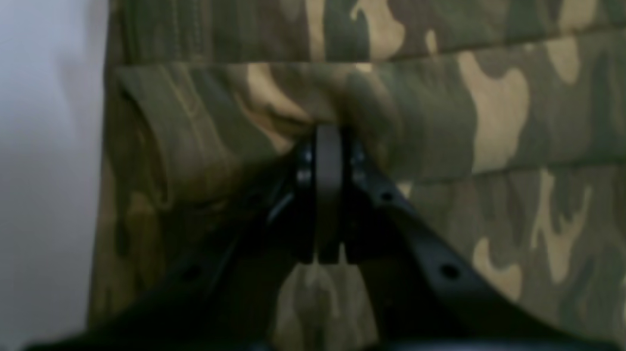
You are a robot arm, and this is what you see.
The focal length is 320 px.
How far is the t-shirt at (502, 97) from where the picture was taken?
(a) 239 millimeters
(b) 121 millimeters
b
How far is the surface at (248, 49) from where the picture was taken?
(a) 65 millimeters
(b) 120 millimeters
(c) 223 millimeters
b
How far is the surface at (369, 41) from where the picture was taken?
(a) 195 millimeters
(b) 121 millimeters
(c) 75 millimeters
b
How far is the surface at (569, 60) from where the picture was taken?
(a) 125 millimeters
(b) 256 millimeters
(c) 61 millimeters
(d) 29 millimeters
a
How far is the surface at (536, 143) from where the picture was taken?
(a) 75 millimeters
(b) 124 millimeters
b
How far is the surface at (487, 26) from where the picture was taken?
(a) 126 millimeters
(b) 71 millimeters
a
